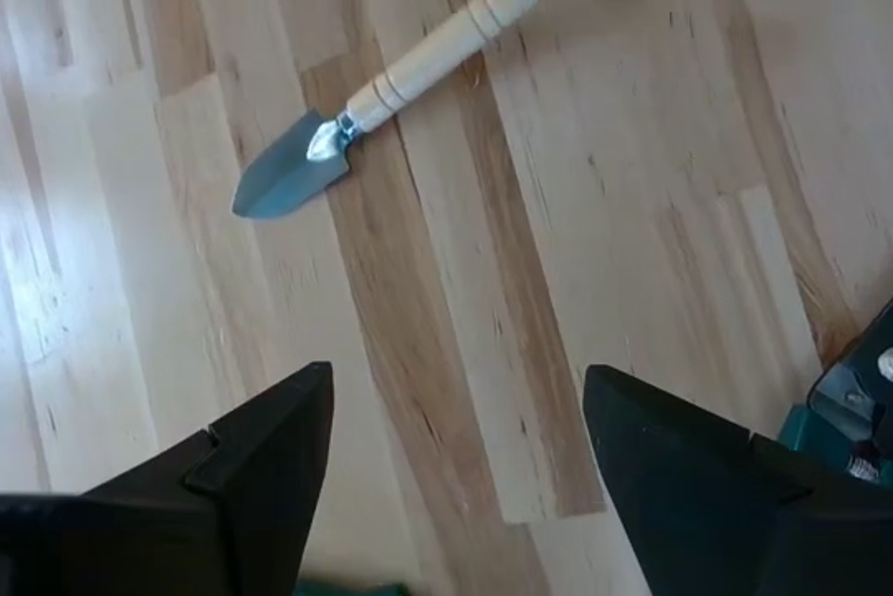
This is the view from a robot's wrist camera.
Input: Which way, right or left, should the view swing so the shot moves off the light wooden handle at pixel (x=450, y=42) and onto the wooden-handled trowel at pixel (x=300, y=164)?
Output: Left.
Input: If every pixel's x is replaced by image width minus x, does the wooden-handled trowel at pixel (x=300, y=164) then sit to the left or right of the light wooden handle at pixel (x=450, y=42)?
Output: Right.
